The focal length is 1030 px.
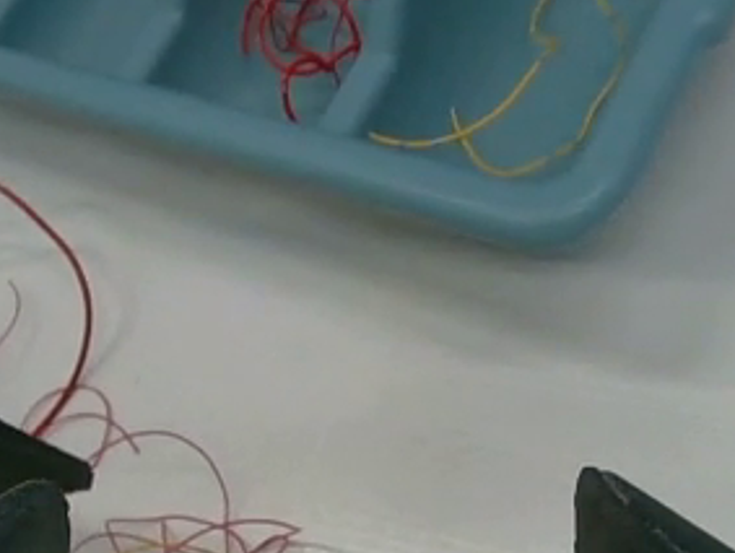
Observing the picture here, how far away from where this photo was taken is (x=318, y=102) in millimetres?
473

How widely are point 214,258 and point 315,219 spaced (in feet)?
0.167

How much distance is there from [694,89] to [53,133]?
0.329m

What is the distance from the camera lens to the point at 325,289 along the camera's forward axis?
0.434 m

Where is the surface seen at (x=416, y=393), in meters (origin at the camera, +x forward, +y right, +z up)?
(0.393, 0.019, -0.045)

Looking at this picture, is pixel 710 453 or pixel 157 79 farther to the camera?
pixel 157 79

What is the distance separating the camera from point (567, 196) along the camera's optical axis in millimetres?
301

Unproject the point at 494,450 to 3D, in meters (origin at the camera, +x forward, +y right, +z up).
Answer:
(0.370, 0.046, -0.063)

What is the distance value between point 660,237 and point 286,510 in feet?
0.573

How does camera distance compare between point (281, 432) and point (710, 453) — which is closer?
point (710, 453)

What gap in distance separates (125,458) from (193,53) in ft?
0.609

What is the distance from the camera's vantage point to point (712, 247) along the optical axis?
0.375 meters

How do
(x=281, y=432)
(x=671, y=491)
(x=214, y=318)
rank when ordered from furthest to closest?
(x=214, y=318), (x=281, y=432), (x=671, y=491)

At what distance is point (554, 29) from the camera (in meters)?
0.436

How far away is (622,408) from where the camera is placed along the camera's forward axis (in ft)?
1.177

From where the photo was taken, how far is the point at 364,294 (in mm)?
426

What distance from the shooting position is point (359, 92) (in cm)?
40.5

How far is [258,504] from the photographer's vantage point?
1.302 ft

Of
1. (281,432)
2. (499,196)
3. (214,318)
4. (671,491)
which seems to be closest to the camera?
(499,196)

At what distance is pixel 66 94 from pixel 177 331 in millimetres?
111

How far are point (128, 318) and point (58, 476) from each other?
15.9 cm

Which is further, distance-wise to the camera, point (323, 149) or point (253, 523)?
point (253, 523)

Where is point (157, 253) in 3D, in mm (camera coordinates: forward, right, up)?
(484, -99, 10)
